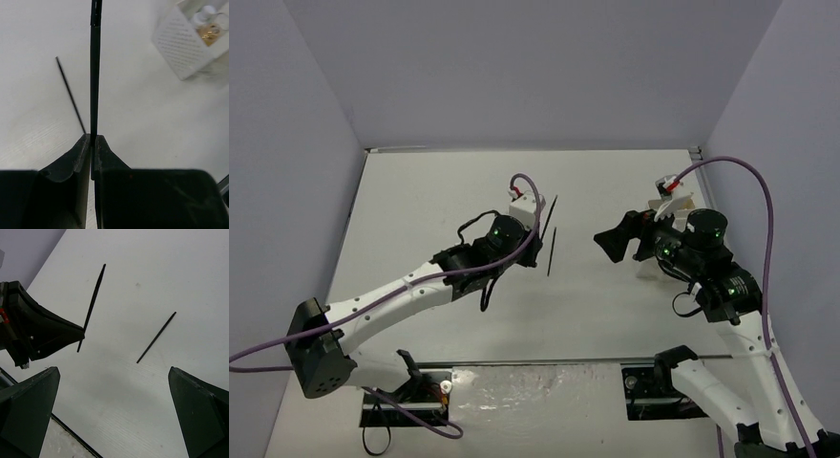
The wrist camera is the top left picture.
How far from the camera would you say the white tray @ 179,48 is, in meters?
0.375 m
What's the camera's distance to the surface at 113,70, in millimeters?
385 mm
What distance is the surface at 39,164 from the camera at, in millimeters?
311 mm
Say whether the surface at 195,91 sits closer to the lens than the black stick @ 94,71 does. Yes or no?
no
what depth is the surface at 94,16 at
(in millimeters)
104 mm
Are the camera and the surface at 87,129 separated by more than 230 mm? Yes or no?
yes
